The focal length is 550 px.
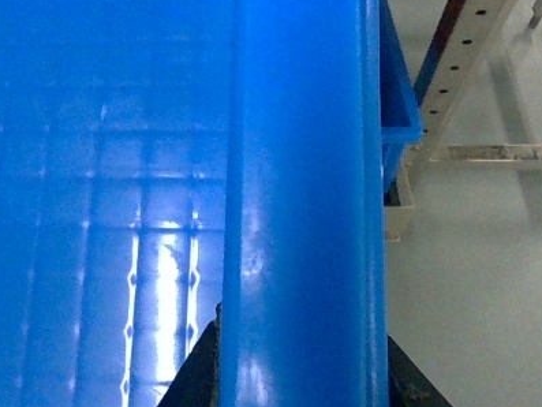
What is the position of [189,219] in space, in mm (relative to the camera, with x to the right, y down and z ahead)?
(-35, 7, 228)

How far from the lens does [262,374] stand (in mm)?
63

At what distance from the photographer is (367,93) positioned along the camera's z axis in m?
0.07

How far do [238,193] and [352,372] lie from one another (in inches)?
0.99

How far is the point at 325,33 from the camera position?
0.235 ft

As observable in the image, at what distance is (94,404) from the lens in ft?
0.68

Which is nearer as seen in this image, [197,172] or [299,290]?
[299,290]

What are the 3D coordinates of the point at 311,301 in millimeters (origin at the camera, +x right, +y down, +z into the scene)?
(5, 12, 66)

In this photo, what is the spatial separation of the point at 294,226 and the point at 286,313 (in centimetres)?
1.1

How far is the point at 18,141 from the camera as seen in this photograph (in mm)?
233

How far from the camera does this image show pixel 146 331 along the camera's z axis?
0.707 feet

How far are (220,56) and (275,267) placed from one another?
208 mm

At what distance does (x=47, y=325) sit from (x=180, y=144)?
0.09 metres

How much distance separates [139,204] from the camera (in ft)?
0.75

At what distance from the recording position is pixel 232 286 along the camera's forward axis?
0.217ft

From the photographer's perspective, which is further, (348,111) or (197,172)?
(197,172)

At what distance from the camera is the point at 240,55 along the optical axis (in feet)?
0.23

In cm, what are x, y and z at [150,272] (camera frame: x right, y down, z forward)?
(-4.9, 2.8, 22.2)

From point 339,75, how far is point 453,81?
833 millimetres

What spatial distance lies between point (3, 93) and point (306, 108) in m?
0.21
